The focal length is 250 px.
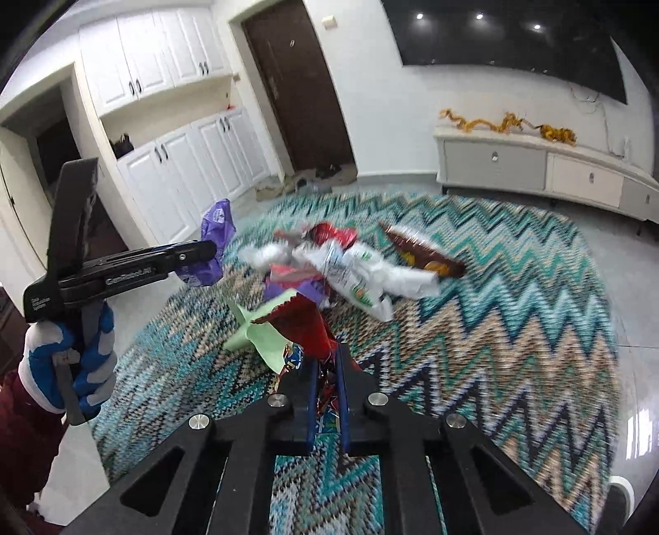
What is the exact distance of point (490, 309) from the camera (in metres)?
0.20

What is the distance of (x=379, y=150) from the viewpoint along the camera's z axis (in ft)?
4.97

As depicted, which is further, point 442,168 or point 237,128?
point 237,128

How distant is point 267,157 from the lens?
2.35 metres

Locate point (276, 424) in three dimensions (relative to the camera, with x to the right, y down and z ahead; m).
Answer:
(-0.015, 0.042, 0.068)

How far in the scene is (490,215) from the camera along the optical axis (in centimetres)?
29.9

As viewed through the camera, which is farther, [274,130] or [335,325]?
[274,130]

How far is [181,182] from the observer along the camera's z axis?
1.62 m

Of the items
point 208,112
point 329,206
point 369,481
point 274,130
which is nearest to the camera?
point 369,481

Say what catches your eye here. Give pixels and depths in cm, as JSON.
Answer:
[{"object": "red foil wrapper", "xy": [304, 324], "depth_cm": 11.7}]

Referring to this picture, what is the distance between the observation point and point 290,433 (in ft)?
0.21

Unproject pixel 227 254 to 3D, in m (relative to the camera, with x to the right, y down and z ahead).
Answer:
(-0.172, -0.057, 0.423)

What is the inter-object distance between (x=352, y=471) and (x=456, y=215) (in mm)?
336

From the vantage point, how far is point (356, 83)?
120.7 cm

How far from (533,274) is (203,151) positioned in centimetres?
227.4

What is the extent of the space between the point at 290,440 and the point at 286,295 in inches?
6.74

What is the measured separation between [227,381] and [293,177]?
97.92 inches

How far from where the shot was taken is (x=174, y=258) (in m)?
0.17
